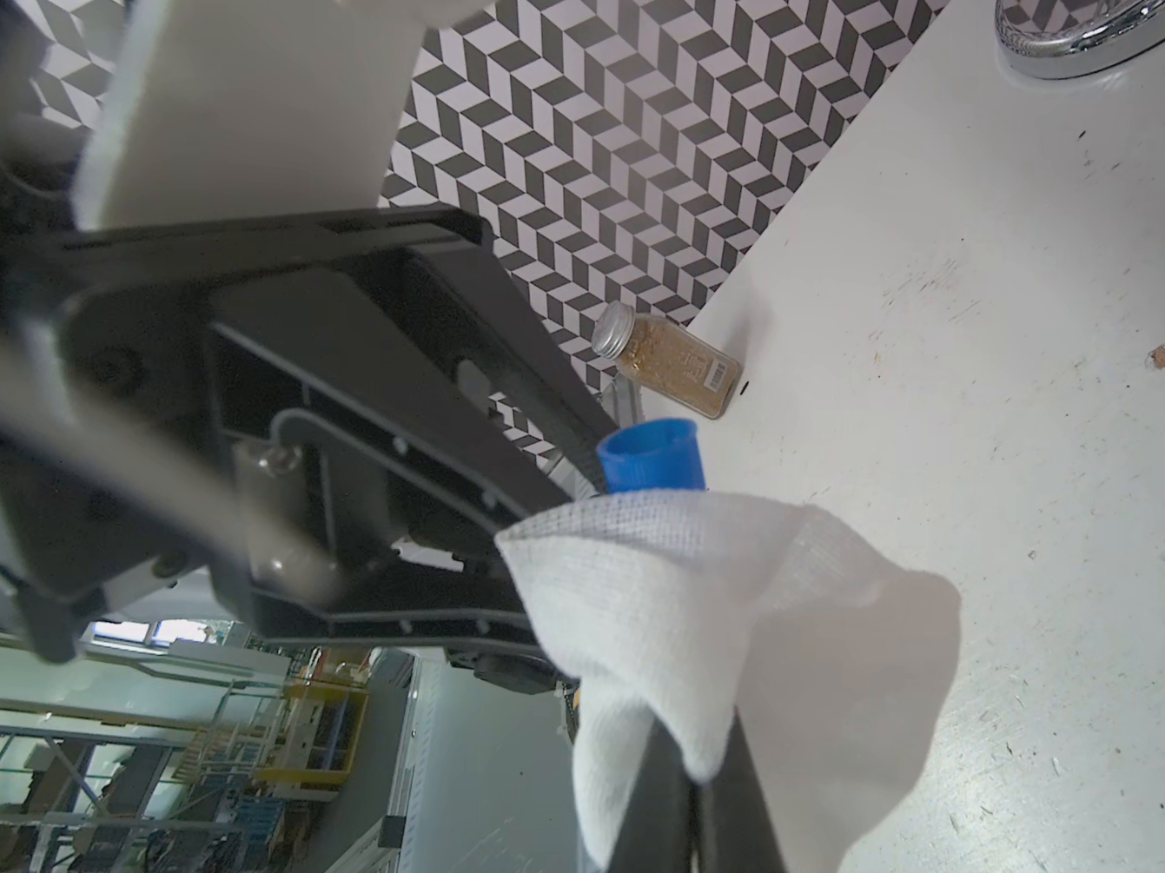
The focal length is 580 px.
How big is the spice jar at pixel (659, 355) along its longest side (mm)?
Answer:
about 119 mm
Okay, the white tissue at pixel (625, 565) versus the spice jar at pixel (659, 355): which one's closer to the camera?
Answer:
the white tissue
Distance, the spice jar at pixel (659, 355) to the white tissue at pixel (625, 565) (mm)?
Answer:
about 357 mm
